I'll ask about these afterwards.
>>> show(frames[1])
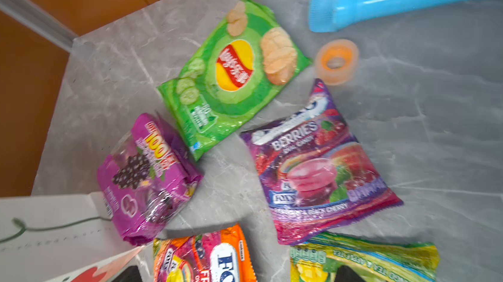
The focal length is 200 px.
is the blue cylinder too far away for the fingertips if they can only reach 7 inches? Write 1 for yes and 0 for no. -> 1
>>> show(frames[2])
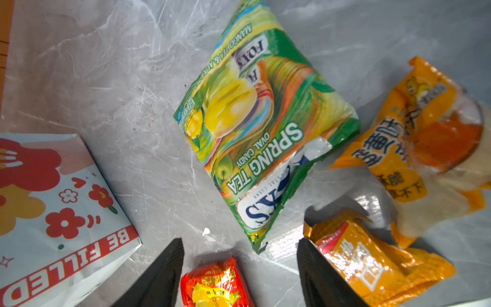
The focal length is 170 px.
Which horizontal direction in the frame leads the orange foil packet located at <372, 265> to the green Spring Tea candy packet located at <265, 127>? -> Left
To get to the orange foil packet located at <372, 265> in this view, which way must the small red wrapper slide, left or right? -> Right
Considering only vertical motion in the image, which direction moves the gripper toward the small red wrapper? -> Down
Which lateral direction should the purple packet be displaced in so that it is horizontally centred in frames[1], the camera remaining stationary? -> Right
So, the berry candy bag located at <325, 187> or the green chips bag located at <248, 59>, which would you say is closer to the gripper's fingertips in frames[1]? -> The berry candy bag
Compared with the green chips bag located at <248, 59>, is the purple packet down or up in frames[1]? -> Down
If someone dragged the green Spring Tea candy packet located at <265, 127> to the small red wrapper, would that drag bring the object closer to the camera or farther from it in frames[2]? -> Farther
